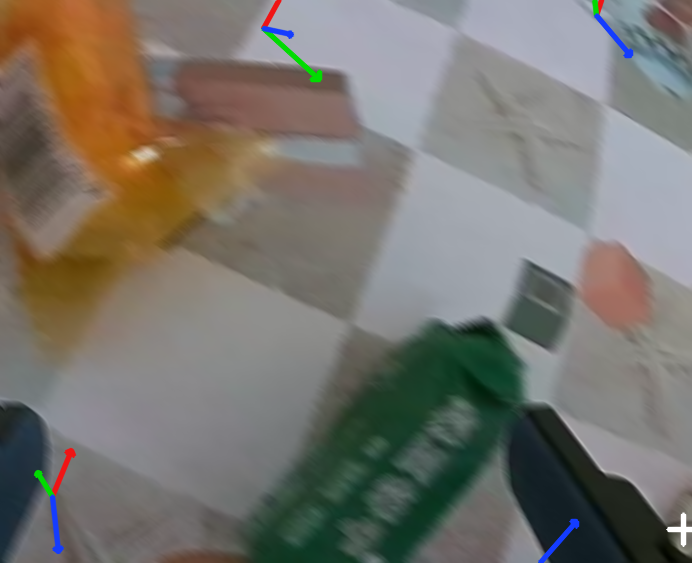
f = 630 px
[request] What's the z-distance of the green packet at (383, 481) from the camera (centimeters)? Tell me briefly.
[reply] Roughly 12.4 centimetres from the viewpoint.
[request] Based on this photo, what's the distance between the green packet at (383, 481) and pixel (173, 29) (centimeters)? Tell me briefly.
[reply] About 16.1 centimetres apart.
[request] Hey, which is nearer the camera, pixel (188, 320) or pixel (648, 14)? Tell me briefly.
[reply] It's pixel (188, 320).
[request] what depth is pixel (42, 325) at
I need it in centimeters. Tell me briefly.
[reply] Somewhere near 15.7 centimetres.
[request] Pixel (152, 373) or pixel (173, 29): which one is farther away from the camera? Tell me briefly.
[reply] Pixel (173, 29).
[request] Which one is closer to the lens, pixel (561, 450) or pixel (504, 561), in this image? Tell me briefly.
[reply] The nearer one is pixel (561, 450).
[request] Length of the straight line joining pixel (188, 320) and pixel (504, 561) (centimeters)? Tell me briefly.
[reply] About 11.3 centimetres.
